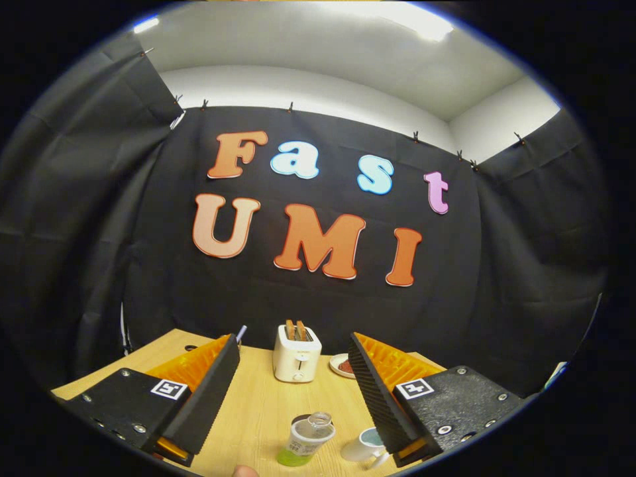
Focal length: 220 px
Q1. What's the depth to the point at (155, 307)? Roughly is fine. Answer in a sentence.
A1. The distance between the lens and the point at (155, 307) is 713 mm.

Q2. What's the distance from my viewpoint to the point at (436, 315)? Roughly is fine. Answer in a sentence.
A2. The distance between the lens and the point at (436, 315) is 970 mm.

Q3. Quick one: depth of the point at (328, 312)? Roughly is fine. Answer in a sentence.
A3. From the lens, the point at (328, 312) is about 854 mm away.

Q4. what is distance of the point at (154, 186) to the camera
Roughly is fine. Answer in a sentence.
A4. The range from the camera to the point at (154, 186) is 828 mm.

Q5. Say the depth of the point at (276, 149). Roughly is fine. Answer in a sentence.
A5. The point at (276, 149) is at a depth of 1017 mm.

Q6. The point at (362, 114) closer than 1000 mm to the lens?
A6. Nope

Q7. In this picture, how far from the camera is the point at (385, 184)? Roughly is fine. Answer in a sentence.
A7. The scene depth at the point at (385, 184) is 1089 mm.

